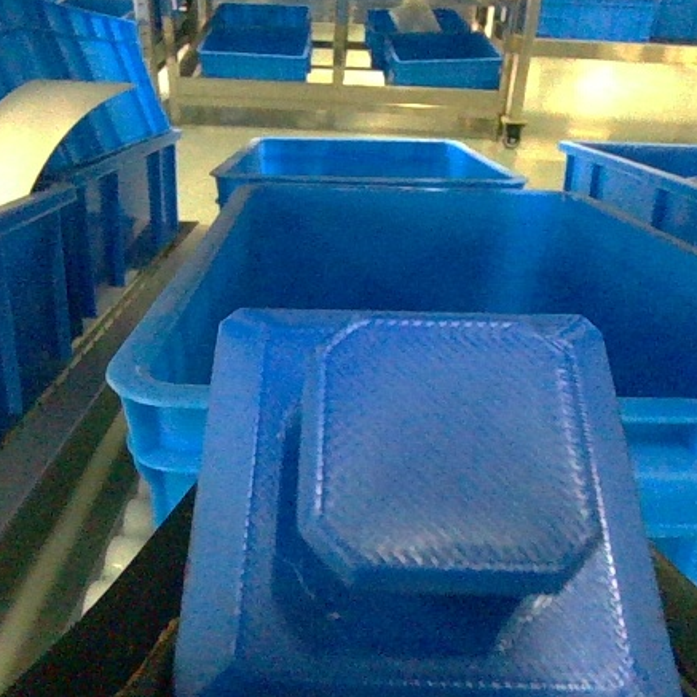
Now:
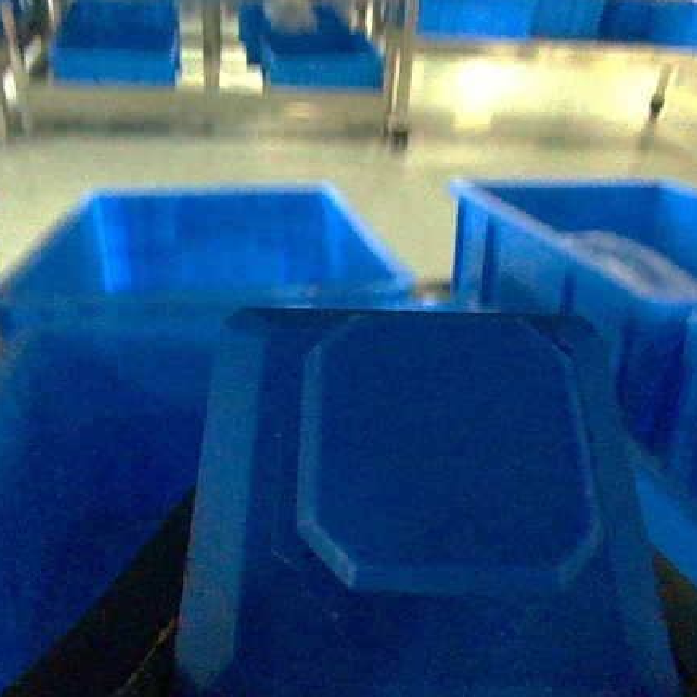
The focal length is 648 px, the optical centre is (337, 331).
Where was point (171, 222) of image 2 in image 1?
[319, 164]
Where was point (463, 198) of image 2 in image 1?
[573, 151]
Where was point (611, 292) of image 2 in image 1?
[696, 199]
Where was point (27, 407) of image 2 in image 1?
[248, 231]
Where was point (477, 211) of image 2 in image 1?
[585, 160]
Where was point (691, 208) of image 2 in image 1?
out of view
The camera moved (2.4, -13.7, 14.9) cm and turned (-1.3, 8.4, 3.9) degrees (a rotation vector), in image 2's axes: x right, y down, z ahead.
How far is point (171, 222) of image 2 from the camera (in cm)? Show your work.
In image 1: (319, 164)
Lens distortion: small
Without the rotation = (319, 164) rotated by (1.3, -8.4, -3.9) degrees = (210, 150)
Shift in y = 150 - 222 = -72 px
Pixels from centre = 150 - 331 = -181 px
Depth = (focal length * move down - pixels from centre * move ahead) / shift = (648 * (-13.7) - (-181) * 14.9) / (-72) = (-8877.6 - (-2696.9)) / (-72) = -6180.7 / (-72) = 85.8 cm
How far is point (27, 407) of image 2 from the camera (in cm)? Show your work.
In image 1: (248, 231)
Lens distortion: small
Without the rotation = (248, 231) rotated by (1.3, -8.4, -3.9) degrees = (141, 222)
Shift in y = 222 - 407 = -185 px
Pixels from centre = 222 - 331 = -109 px
Depth = (focal length * move down - pixels from centre * move ahead) / shift = (648 * (-13.7) - (-109) * 14.9) / (-185) = (-8877.6 - (-1624.1)) / (-185) = -7253.5 / (-185) = 39.2 cm
